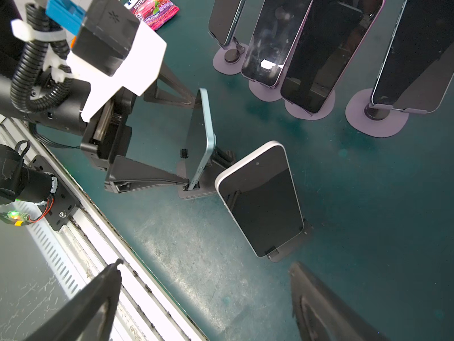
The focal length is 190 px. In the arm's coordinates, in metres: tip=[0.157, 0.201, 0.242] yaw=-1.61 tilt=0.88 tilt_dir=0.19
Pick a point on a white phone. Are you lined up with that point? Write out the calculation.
White phone: at (262, 200)
Going straight down, the gripper lands at: (241, 254)
Error right in the picture ≈ 0.036 m
Error up in the picture ≈ 0.053 m
Picture right, in the arm's axes = (cos(yaw), sin(yaw)) = (cos(-1.61), sin(-1.61)) = (-0.039, -0.999)
Picture up, in the arm's axes = (-sin(yaw), cos(yaw)) = (0.999, -0.039)
Move = error right × picture right + error up × picture up = 0.036 × (-0.039, -0.999) + 0.053 × (0.999, -0.039) = (0.052, -0.038) m
Goal = tip + move = (0.157, 0.201) + (0.052, -0.038) = (0.209, 0.163) m
Length of the move = √(0.052² + (-0.038)²) = 0.064 m
Lined up (within 0.02 m)? 0.064 ≥ 0.02, so no
